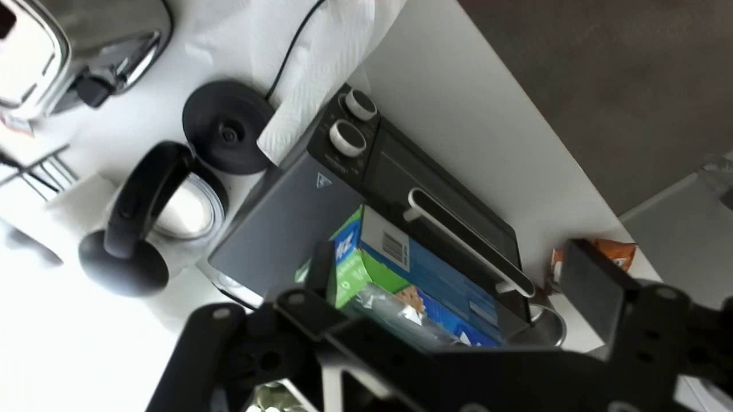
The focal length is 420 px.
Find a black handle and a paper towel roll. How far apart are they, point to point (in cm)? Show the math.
Black handle: at (161, 170), depth: about 53.5 cm
Paper towel roll: at (350, 23), depth: about 49.0 cm
Offset across the image: about 29.4 cm
Depth offset = 53.5 - 49.0 = 4.5 cm
Straight-line distance = sqrt(offset across the image^2 + depth offset^2) = sqrt(29.4^2 + 4.5^2) = 29.7 cm
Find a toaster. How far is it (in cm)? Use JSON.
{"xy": [82, 46], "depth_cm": 40.9}
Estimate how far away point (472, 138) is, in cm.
61.2
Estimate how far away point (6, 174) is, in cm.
69.0
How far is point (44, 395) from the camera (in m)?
0.666
